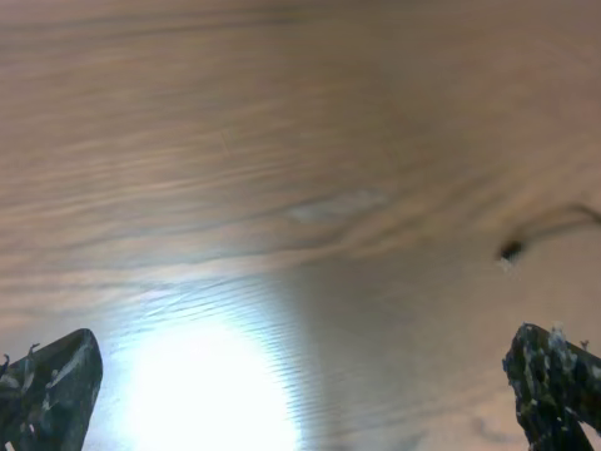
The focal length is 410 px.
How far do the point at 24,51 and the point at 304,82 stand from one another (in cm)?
20.3

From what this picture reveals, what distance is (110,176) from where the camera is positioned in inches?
12.06

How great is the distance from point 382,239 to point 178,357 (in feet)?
0.64

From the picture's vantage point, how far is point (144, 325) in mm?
327

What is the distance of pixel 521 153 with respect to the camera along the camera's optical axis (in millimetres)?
348

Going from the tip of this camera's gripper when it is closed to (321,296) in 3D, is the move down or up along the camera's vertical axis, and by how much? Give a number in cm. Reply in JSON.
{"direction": "down", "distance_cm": 2.5}

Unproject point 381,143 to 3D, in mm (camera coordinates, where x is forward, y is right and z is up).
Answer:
(331, 66, 67)

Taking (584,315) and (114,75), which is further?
(584,315)

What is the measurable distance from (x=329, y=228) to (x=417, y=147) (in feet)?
0.32

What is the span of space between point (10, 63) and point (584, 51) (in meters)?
0.45

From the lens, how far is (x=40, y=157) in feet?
0.98

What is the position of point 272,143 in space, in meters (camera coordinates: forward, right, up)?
(0.319, -0.022, 0.064)

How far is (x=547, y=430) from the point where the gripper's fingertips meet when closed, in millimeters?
54

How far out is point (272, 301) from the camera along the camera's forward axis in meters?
0.34

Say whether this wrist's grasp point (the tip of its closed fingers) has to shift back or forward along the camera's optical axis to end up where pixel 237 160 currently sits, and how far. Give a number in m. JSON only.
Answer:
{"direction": "forward", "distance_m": 0.223}

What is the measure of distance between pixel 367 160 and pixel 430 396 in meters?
0.22

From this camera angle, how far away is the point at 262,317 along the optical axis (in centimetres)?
34.0

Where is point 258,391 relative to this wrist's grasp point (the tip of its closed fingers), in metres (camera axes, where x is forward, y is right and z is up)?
(0.254, -0.035, -0.108)

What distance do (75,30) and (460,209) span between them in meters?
0.33

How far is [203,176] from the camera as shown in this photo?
1.035ft

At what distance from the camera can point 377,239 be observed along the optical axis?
13.49 inches

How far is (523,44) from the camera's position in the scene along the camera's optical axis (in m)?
0.33

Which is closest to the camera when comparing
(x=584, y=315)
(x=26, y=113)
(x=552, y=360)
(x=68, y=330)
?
(x=552, y=360)

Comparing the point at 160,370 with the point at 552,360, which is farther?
the point at 160,370

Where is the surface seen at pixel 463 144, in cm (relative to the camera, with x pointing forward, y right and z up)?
(34.0, 13.7, 6.8)

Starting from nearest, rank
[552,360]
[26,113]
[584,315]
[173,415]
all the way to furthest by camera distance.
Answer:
1. [552,360]
2. [26,113]
3. [173,415]
4. [584,315]
